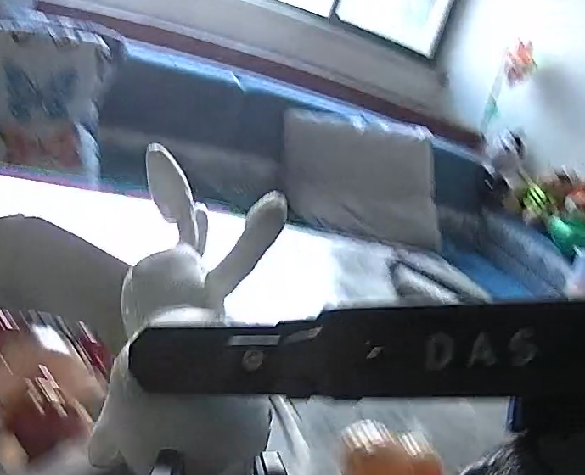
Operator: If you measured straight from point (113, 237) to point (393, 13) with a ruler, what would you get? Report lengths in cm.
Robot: ~279 centimeters.
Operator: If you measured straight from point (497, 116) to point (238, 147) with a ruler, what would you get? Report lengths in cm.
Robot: ~132 centimeters.
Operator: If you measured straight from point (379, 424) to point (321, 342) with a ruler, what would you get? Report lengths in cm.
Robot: ~36 centimeters.
